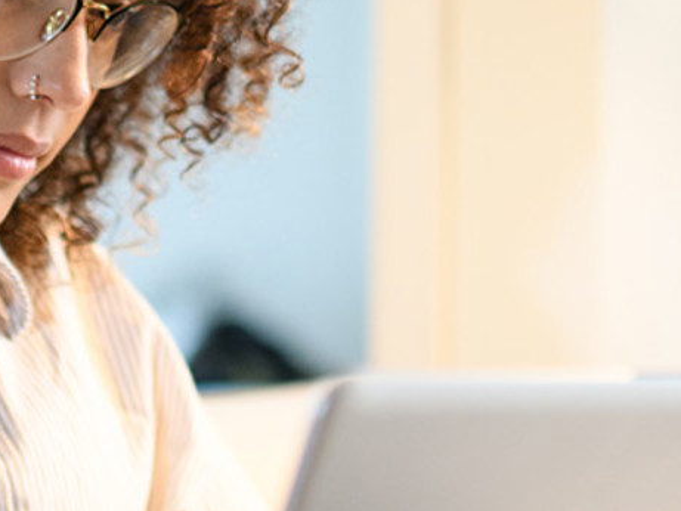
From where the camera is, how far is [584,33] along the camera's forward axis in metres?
2.49

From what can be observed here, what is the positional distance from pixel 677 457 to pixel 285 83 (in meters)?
0.69

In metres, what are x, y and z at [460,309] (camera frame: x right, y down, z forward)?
(0.15, 0.07, 2.54)

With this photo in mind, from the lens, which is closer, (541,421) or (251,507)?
(541,421)

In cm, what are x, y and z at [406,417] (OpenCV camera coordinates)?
(2, 6, 74)

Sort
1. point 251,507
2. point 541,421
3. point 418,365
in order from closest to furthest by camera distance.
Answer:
point 541,421 < point 251,507 < point 418,365

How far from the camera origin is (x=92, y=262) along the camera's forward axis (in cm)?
132

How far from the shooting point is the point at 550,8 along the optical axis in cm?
249

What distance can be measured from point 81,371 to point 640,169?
146 cm

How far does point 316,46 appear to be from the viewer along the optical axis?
8.95 feet

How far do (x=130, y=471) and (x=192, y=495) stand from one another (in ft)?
0.24

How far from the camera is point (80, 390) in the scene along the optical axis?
1.20m

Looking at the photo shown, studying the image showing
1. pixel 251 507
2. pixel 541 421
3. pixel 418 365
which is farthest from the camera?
pixel 418 365

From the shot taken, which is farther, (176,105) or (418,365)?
(418,365)

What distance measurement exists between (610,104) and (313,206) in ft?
1.51

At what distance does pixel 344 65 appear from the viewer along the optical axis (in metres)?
2.71

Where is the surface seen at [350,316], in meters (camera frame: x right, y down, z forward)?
(0.01, 0.09, 2.74)

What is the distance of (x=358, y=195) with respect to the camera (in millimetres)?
2719

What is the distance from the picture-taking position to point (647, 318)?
258 centimetres

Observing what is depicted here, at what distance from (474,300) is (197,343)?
1.40 feet

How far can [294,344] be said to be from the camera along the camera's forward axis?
2.78 meters

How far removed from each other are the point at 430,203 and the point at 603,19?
1.05 ft
